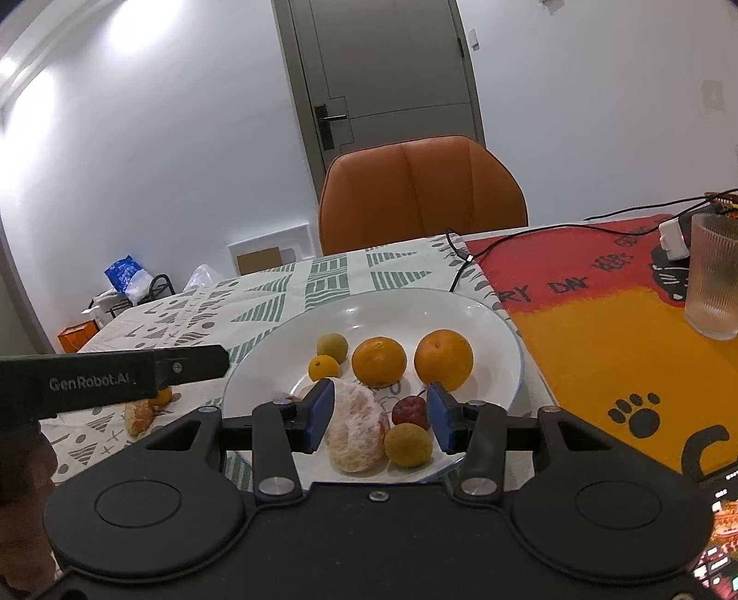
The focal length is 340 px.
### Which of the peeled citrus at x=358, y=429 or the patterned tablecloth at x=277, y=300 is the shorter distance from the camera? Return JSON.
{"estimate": "peeled citrus"}

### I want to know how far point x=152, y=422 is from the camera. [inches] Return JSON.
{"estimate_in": 10.2}

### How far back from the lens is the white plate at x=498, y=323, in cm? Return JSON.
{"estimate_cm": 23.5}

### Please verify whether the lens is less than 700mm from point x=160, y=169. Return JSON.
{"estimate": false}

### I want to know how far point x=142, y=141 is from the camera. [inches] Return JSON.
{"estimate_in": 55.8}

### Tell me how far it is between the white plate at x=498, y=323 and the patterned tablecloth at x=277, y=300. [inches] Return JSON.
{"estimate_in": 11.6}

